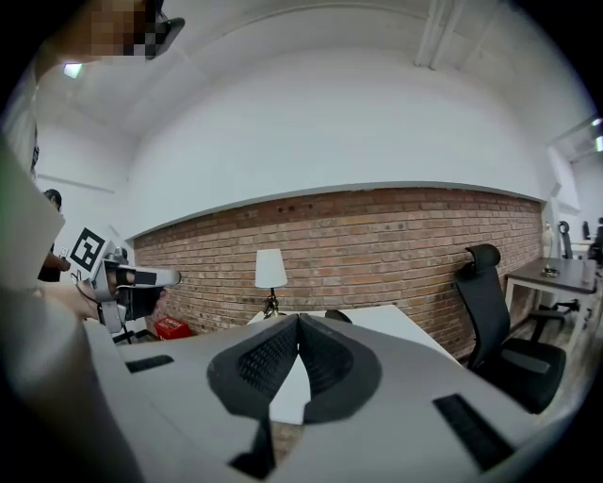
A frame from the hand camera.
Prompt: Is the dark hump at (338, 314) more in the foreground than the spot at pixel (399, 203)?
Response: yes

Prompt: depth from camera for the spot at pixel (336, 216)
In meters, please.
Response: 0.82 m

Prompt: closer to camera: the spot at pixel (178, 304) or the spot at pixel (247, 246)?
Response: the spot at pixel (247, 246)

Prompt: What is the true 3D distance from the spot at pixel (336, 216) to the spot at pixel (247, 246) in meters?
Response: 0.61 m

